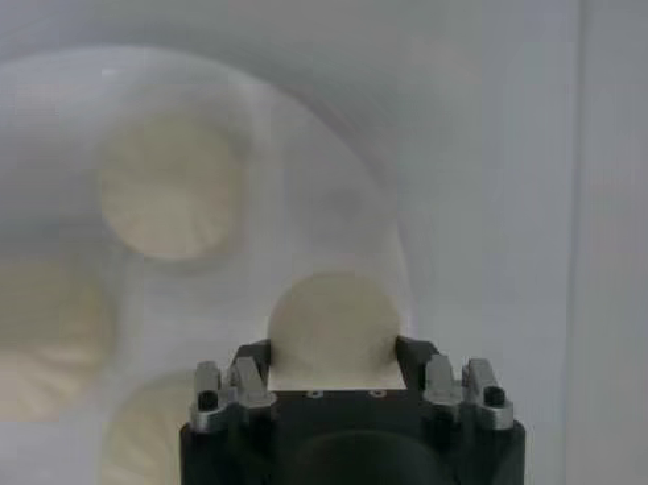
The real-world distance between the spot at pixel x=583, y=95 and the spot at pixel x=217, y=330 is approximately 34.7 cm.
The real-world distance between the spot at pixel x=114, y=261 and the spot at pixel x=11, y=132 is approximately 8.1 cm.
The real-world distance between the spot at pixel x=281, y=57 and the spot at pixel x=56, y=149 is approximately 14.3 cm.
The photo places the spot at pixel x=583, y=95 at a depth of 36.6 cm.
